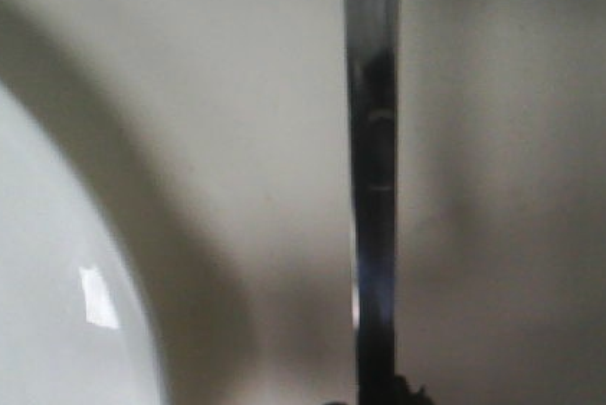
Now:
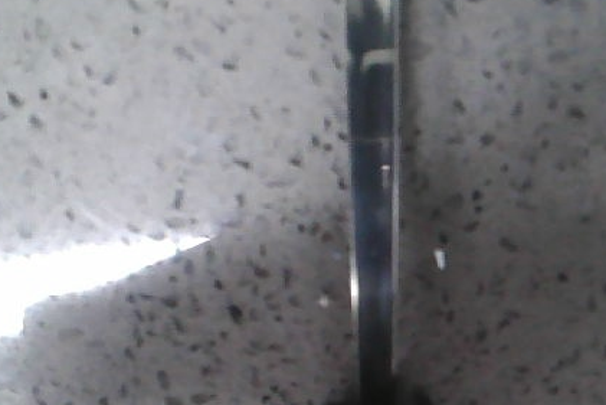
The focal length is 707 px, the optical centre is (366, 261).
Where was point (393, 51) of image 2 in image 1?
moved
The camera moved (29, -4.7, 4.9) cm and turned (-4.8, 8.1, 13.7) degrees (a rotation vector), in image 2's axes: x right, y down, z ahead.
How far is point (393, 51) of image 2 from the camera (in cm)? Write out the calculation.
In image 1: it moved, so can't triangulate
Estimated depth ~ 10.7 cm
